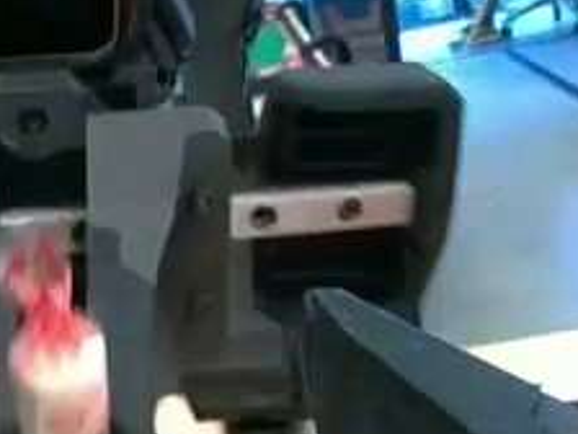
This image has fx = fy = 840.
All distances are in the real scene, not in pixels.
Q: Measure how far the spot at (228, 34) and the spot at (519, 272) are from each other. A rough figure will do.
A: 9 feet.
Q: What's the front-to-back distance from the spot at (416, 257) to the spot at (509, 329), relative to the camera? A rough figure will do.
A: 8 feet.
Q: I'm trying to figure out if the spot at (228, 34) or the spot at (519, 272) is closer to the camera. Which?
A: The spot at (228, 34).
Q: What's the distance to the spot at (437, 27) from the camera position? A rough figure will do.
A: 16 feet.
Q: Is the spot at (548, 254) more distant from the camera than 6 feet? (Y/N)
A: Y.
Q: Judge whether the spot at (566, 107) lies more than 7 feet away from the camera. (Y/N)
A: Y.
